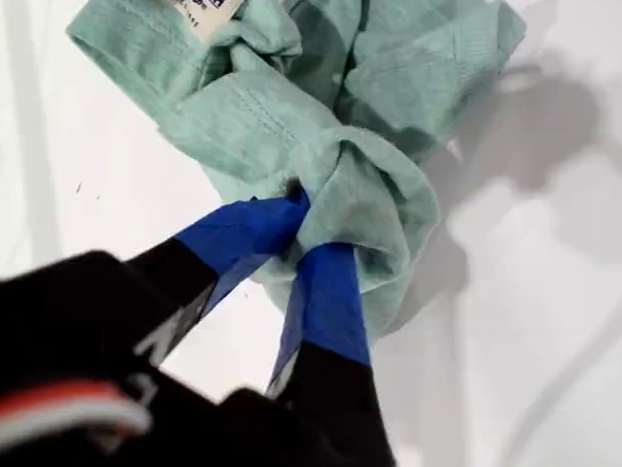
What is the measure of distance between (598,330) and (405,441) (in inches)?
4.21

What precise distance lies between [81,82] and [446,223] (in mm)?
263

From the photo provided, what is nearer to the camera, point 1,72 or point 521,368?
point 521,368

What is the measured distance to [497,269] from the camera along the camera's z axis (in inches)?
9.53

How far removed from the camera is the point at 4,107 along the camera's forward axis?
0.37m

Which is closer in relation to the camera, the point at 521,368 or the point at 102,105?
the point at 521,368

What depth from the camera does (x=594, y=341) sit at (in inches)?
8.94

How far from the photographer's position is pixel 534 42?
0.777ft

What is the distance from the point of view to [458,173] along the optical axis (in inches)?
9.82

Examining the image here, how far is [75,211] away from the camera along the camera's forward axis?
0.34 m

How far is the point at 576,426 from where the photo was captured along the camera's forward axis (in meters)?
0.23

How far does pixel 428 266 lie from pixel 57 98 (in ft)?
0.92

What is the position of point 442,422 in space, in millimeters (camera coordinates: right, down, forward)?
(66, 95, 252)

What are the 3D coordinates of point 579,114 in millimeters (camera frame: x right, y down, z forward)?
(123, -54, 229)

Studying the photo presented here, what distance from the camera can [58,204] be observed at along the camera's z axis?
0.35 m

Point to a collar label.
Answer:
[211,0]

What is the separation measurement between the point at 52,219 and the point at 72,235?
0.072 ft
